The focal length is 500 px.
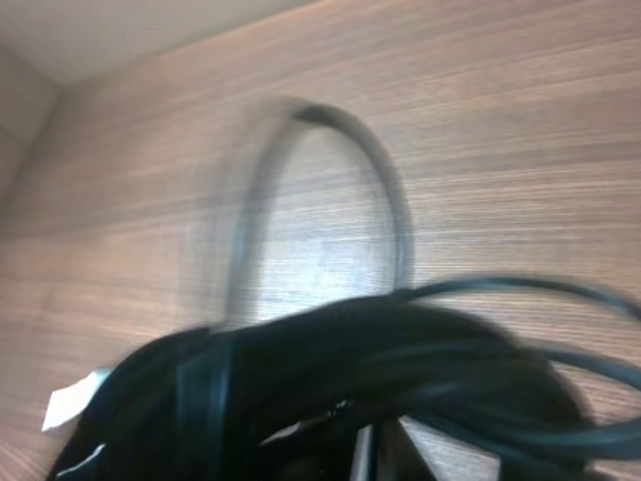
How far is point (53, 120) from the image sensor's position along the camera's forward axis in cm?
80.5

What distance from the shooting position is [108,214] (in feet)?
1.904

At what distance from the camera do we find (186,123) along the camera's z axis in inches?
22.55

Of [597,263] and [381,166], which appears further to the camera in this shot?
[381,166]

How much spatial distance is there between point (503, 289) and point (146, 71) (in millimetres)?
593

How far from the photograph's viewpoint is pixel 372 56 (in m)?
0.444

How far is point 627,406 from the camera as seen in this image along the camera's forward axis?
0.743ft

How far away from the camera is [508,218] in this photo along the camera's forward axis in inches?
11.95

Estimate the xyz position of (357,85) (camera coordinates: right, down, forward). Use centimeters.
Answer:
(3.3, -13.6, 43.8)

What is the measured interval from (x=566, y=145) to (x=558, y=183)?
2.8cm

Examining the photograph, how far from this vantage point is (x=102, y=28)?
2.236 ft

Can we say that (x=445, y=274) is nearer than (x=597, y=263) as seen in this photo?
No

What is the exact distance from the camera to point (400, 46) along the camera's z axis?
1.405 ft

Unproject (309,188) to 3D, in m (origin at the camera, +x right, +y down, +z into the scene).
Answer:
(-0.008, -0.043, 0.415)

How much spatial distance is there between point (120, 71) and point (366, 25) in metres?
0.435

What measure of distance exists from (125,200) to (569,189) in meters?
0.465

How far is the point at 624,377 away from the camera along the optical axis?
0.232 m

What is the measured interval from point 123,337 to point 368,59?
0.336m

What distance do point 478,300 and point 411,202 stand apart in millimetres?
91

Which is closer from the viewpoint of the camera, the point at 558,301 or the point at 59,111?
the point at 558,301

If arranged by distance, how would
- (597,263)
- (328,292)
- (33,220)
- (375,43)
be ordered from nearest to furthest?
(597,263), (328,292), (375,43), (33,220)

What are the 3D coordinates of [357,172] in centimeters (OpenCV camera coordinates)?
(3.0, -5.3, 39.2)

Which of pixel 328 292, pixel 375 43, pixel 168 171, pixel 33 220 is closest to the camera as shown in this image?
pixel 328 292
